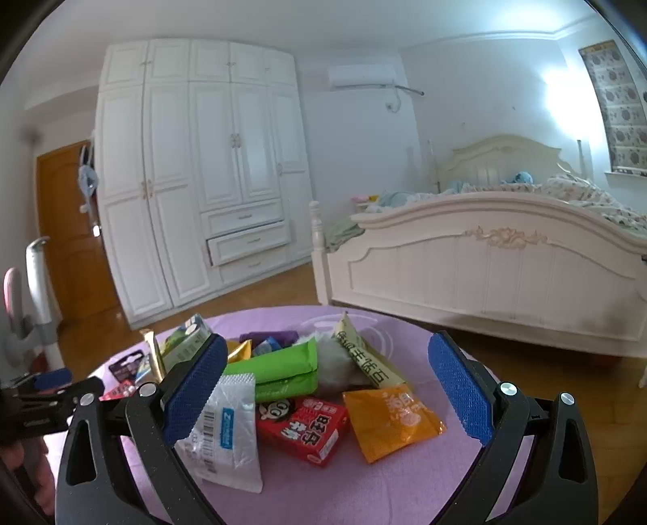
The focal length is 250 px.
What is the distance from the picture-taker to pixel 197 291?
1994mm

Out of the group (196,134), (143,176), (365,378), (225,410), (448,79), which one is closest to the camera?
(225,410)

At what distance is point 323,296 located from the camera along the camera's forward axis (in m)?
1.457

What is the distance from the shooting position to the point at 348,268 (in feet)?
4.275

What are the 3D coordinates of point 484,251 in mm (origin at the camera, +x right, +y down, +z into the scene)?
(593, -68, 800)

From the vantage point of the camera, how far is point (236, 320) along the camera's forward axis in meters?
0.417

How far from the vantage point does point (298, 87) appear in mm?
2445

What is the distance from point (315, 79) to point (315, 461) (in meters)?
3.360

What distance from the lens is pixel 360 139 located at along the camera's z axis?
8.823 feet

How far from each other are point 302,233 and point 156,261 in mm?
1585

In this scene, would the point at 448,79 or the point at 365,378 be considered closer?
the point at 365,378

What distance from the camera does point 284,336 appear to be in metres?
0.329

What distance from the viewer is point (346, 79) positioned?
2366 mm

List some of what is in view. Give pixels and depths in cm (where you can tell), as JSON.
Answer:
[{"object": "orange pouch", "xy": [388, 420], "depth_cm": 17.7}, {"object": "small red box", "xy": [307, 428], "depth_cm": 17.1}, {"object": "clear wrapper", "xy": [235, 432]}, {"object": "green packet", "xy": [279, 372], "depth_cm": 21.5}]

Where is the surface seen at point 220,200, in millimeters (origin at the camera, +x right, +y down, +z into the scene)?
(-941, -615, 2051)

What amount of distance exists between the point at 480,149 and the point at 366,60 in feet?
5.899

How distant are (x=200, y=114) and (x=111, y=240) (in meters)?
1.330

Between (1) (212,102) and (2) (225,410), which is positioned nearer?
(2) (225,410)
